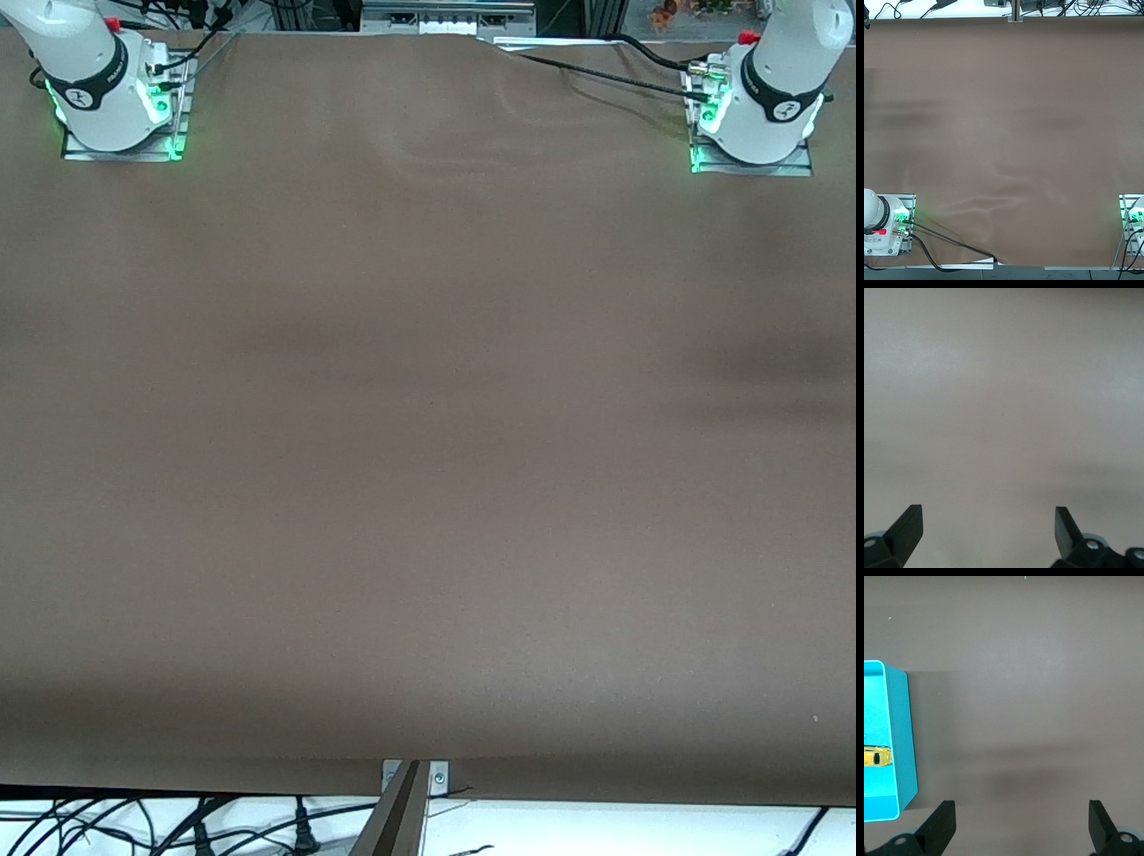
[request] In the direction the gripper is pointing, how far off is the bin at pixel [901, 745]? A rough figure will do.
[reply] 32 cm.
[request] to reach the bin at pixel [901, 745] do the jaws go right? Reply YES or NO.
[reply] NO.
